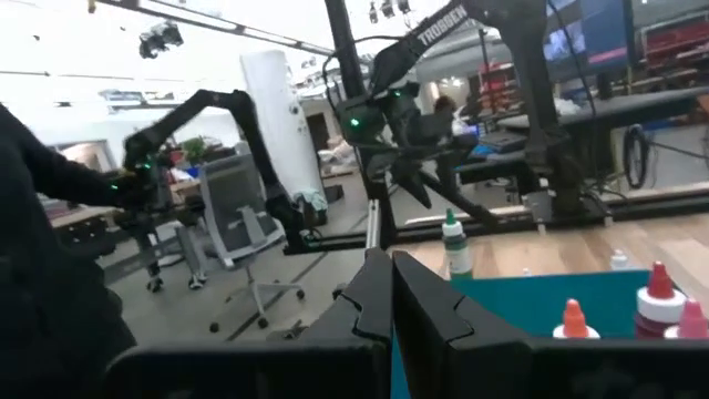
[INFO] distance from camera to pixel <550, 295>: 39 cm.
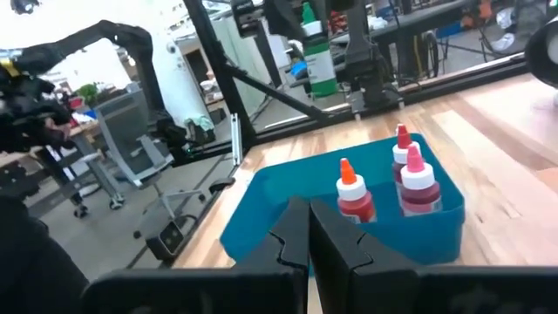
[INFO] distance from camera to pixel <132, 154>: 231 cm.
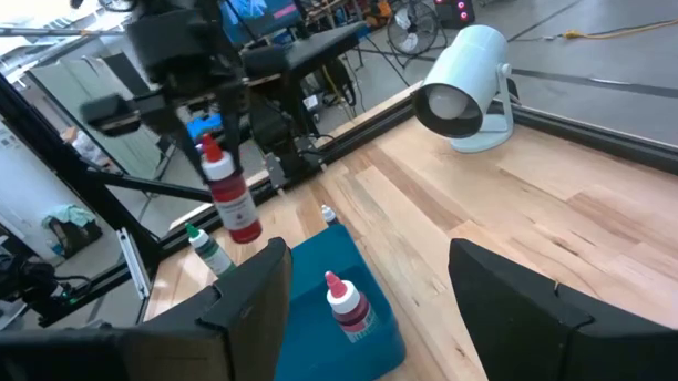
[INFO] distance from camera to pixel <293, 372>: 40 cm.
